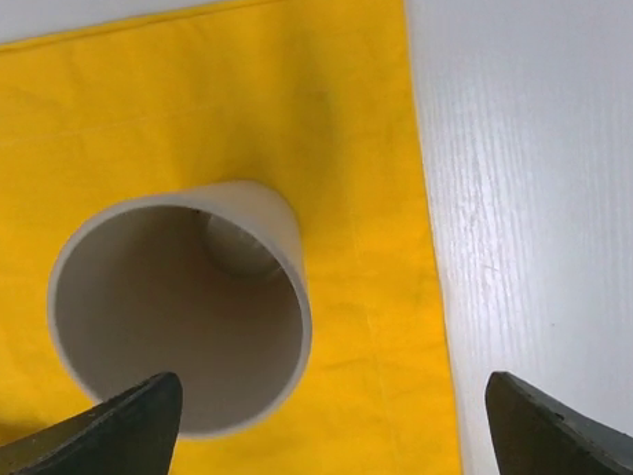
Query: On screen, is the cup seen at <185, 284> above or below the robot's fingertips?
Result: above
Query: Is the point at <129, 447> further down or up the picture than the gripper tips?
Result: down
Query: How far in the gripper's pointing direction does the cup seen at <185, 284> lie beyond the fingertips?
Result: 10.2cm
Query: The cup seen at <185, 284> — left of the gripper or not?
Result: yes
